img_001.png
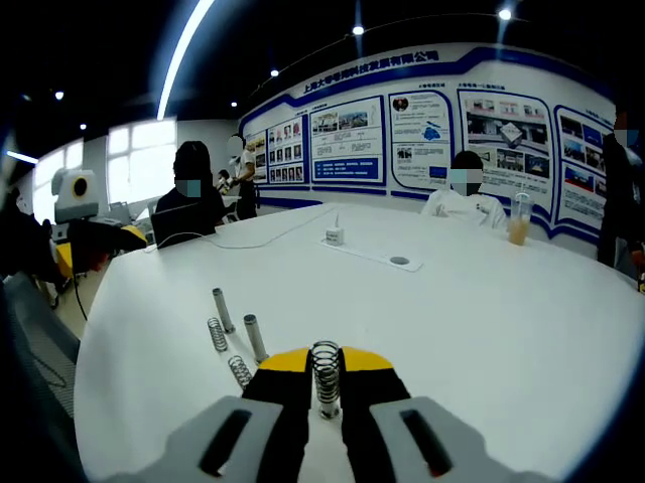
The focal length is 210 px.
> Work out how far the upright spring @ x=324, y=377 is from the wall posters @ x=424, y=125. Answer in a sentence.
It comes to 7.4 feet.
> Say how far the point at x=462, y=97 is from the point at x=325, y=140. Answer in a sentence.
That's roughly 5.9 feet.
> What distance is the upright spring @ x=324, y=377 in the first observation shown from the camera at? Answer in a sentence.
I'd say 0.4 feet.
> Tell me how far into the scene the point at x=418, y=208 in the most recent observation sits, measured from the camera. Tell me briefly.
Around 6.7 feet.
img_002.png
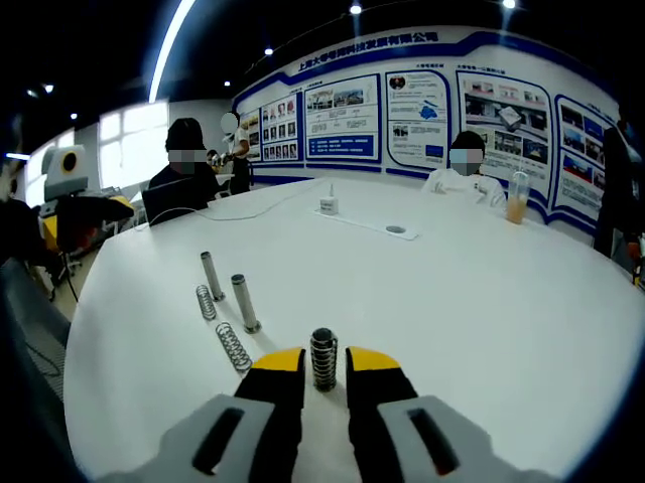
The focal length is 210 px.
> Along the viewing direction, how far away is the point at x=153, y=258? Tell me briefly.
Roughly 1.0 feet from the viewpoint.
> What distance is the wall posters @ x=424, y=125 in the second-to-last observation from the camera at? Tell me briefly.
About 5.5 feet from the camera.
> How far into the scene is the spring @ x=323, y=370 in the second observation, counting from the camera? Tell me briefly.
0.4 feet.
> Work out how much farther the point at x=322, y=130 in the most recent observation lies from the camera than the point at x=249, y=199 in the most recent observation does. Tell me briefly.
Around 5.8 feet deeper.
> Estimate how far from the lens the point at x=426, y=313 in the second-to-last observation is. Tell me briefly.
About 0.8 feet.
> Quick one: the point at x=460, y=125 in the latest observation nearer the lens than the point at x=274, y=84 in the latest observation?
Yep
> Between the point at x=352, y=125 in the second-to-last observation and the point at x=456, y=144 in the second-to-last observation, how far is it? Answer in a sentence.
It comes to 4.1 feet.
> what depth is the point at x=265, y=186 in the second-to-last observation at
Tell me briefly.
About 12.8 feet from the camera.
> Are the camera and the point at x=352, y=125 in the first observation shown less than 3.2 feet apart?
Nope
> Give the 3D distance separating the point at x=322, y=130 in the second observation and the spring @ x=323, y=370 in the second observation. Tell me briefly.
Roughly 9.4 feet in a straight line.
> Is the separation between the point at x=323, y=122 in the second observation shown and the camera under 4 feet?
Nope
